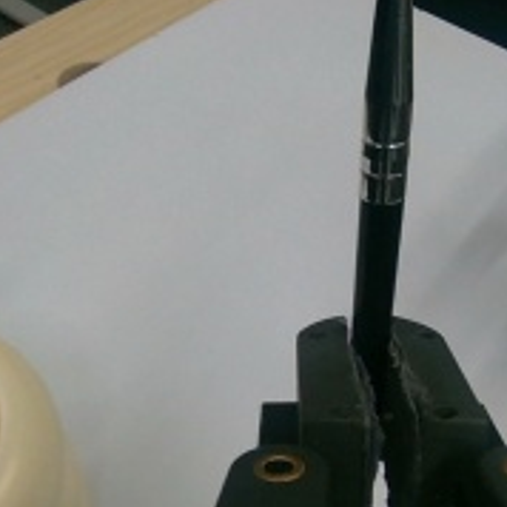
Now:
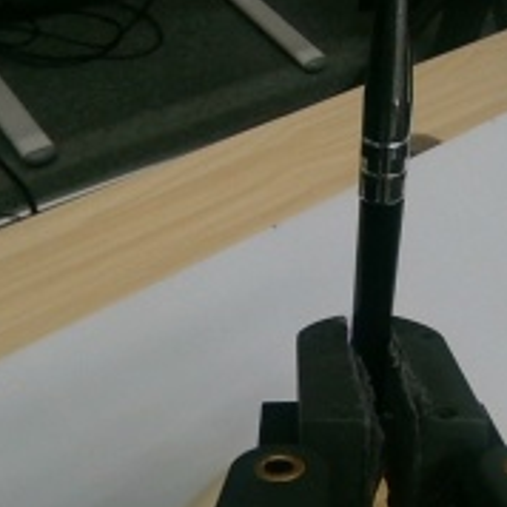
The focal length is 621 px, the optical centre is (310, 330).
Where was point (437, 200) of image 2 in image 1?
[99, 117]
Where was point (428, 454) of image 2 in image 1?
on the gripper
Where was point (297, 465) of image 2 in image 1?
on the gripper
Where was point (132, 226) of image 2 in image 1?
out of view
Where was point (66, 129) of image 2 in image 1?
out of view
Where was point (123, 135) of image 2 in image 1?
out of view
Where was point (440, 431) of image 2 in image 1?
on the gripper
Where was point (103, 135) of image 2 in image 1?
out of view
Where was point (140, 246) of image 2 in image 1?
out of view
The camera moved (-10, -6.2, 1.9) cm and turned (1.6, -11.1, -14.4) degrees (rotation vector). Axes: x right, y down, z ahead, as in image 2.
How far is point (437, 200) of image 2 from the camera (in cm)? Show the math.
In image 1: (99, 117)
Lens distortion: small
Without the rotation = (99, 117) rotated by (-1.6, 11.1, 14.4) degrees = (280, 115)
Disparity in x = 280 - 437 = -157 px
Pixels from centre = 280 - 310 = -30 px
Depth = (focal length × move right - pixels from centre × move ahead) / disparity = (621 × (-10) - (-30) × 1.9) / (-157) = (-6210 - (-57)) / (-157) = -6153 / (-157) = 39.2 cm
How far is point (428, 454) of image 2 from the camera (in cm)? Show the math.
In image 1: it moves with the camera, so can't triangulate
Depth ≈ 8.1 cm
